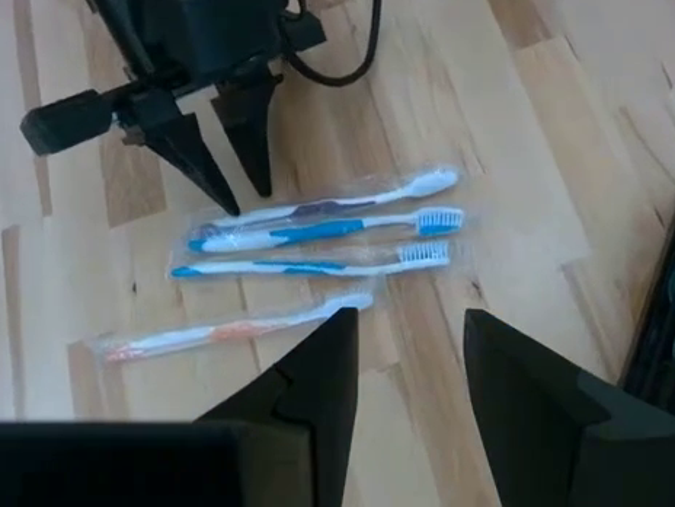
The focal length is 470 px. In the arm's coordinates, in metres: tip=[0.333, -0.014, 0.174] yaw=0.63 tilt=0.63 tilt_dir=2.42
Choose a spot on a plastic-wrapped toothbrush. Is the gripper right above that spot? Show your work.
Plastic-wrapped toothbrush: at (160, 344)
Spot straight below the gripper: (432, 355)
Offset right in the image ≈ -0.181 m
Offset up in the image ≈ 0.007 m
Image right, in the arm's axes = (cos(yaw), sin(yaw)) = (cos(0.63), sin(0.63)) = (0.808, 0.589)
Image up, in the arm's axes = (-sin(yaw), cos(yaw)) = (-0.589, 0.808)
Move = offset right × image right + offset up × image up = -0.181 × (0.808, 0.589) + 0.007 × (-0.589, 0.808) = (-0.150, -0.101) m
New position = tip + move = (0.333, -0.014) + (-0.150, -0.101) = (0.183, -0.115) m
Length of the move = √((-0.150)² + (-0.101)²) = 0.181 m
Lined up (within 0.02 m)? 0.181 ≥ 0.02, so no
